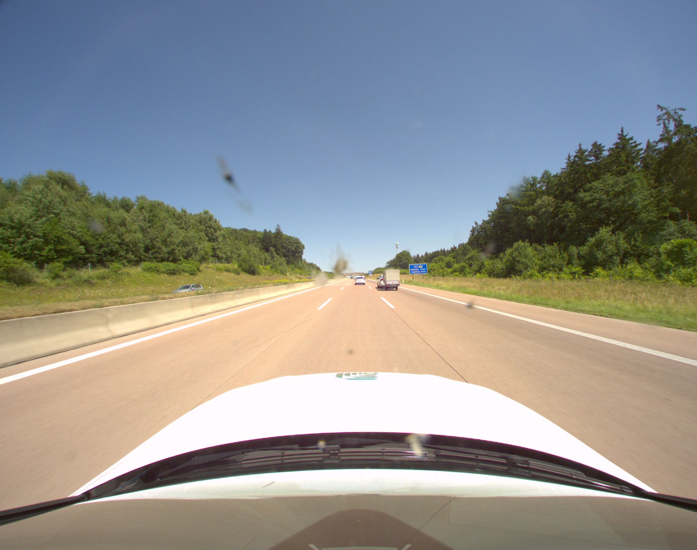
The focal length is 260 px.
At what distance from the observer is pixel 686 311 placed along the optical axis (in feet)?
28.4

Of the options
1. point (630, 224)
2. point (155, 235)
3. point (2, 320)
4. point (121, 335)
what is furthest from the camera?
point (155, 235)

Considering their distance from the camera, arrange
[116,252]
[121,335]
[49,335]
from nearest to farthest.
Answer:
[49,335] < [121,335] < [116,252]

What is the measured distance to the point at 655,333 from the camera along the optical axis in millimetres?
6308

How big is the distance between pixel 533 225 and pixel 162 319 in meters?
80.7

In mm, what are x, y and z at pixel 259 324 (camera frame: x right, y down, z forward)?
(-3075, 1637, 8548)

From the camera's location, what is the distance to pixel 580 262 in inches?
1442

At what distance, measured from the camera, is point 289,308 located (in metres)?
12.8

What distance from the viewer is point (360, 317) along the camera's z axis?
9.65 metres

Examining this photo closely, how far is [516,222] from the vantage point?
236 feet

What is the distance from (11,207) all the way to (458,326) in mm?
49033

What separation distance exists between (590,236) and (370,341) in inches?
1859

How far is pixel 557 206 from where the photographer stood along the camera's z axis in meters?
58.8

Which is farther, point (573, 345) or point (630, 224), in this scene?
point (630, 224)

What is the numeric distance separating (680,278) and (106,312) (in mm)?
35457

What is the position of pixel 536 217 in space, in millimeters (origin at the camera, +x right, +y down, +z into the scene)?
(45365, -13781, 64644)

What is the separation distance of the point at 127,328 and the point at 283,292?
15.5 m

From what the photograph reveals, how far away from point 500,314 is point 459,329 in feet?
10.9

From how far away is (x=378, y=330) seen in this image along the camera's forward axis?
7.27m

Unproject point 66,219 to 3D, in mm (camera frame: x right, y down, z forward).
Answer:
(-38127, -7115, 34618)

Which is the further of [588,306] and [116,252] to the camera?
[116,252]

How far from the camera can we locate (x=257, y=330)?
7509mm

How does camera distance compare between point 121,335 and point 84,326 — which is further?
point 121,335
